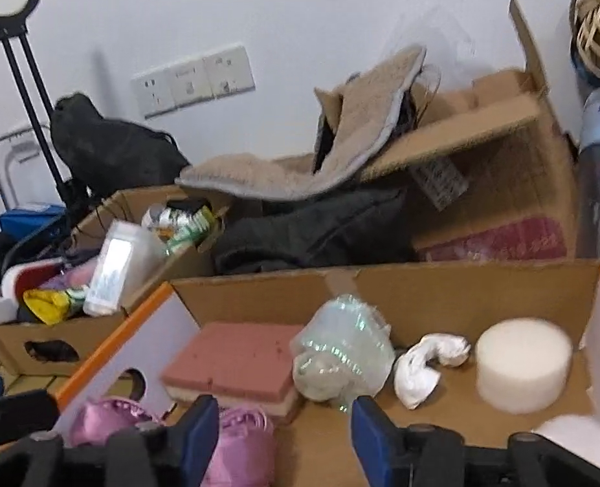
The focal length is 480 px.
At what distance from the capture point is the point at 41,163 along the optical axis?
1.06 metres

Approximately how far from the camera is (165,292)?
36.5cm

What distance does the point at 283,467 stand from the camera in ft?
0.86

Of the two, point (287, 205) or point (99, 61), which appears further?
point (99, 61)

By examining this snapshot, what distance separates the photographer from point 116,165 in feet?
2.39

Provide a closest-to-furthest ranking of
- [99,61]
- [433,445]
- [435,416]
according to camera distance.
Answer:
1. [433,445]
2. [435,416]
3. [99,61]

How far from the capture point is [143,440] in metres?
0.09

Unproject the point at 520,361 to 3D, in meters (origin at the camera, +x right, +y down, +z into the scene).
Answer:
(0.129, 0.066, 0.254)

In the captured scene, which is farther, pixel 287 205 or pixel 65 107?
pixel 65 107

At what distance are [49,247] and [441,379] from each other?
0.60 m

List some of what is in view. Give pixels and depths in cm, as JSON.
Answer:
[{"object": "white plush toy", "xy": [589, 444], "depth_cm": 16.8}]

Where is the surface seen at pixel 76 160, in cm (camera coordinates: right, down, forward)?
(-37.1, -14.7, 73.8)

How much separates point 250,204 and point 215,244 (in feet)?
0.23

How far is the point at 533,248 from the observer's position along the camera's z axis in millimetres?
425

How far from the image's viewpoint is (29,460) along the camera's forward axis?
7.2cm

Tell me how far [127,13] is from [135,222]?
48.1cm

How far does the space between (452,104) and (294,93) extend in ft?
0.98

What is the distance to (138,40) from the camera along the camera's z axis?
0.87 m
